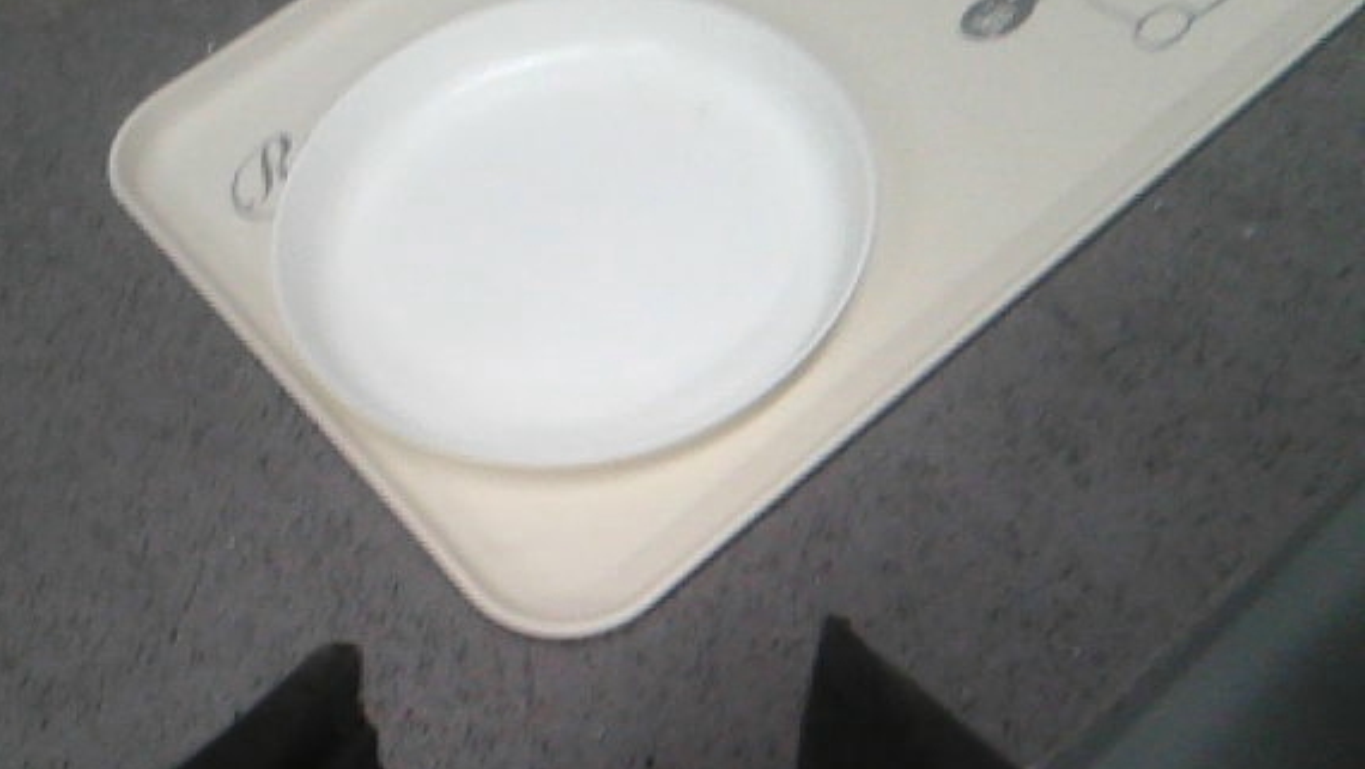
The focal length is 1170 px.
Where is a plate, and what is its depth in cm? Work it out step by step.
Pixel: (575, 226)
Edge pixels: (276, 228), (870, 228)
Size in the image = 870 - 276 = 594 px
Physical size ≈ 18.2 cm
Distance from the camera = focal length · physical size / size in the image = 1170 · 18.2 / 594 = 35.8 cm
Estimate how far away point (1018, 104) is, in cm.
36.7
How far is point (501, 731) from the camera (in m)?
0.30
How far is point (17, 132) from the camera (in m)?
0.43
